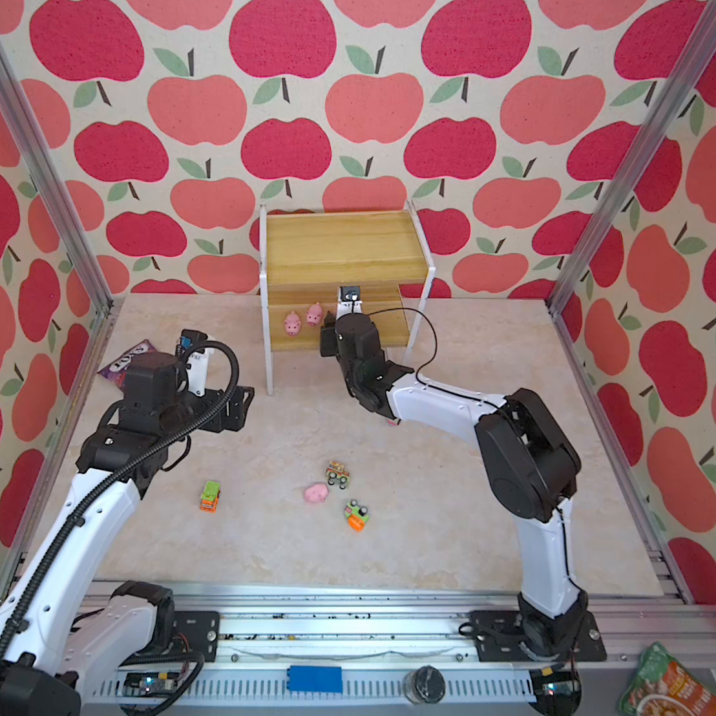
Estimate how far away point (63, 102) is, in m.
0.888
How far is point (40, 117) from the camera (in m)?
0.904
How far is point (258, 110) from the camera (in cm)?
91.0
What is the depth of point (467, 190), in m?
1.041
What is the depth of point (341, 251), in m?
0.854
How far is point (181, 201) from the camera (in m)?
1.057
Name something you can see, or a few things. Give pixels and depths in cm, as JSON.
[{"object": "orange green toy car", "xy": [209, 499], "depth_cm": 87.8}, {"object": "yellow green toy car", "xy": [336, 473], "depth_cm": 90.3}, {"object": "purple candy bag", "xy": [116, 370], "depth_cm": 106.2}, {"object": "green snack bag", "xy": [663, 685], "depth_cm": 70.0}, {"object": "blue block on rail", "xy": [299, 678], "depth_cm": 70.3}, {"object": "round black knob", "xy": [425, 685], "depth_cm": 62.8}]
